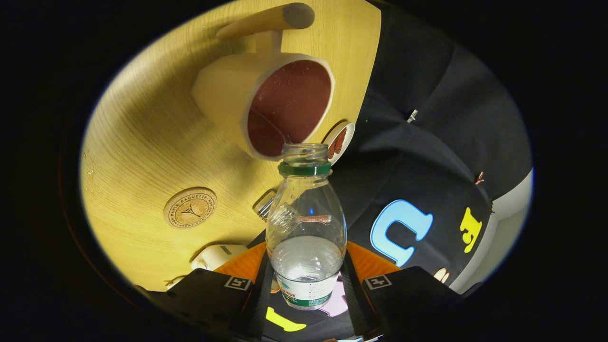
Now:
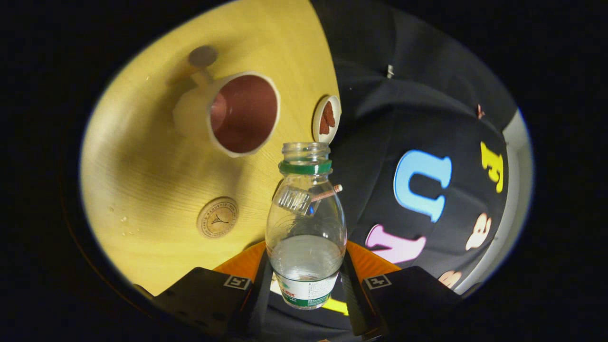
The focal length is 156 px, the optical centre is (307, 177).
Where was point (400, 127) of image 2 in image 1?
[399, 173]
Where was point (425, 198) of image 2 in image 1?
[397, 245]
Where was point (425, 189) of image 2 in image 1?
[400, 237]
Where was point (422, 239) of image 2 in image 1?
hidden
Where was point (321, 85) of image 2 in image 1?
[347, 107]
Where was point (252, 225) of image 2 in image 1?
[223, 225]
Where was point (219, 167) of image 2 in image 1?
[216, 158]
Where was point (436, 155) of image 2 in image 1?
[421, 209]
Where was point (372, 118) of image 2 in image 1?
[376, 156]
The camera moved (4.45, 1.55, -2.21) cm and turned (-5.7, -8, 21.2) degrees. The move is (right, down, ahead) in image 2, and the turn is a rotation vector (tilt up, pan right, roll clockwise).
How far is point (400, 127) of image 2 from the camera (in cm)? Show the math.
Match in image 1: (399, 173)
Lens distortion: too large to triangulate
Depth ≈ 64.7 cm
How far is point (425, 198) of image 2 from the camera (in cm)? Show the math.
Match in image 1: (397, 245)
Lens distortion: too large to triangulate
Depth ≈ 51.9 cm
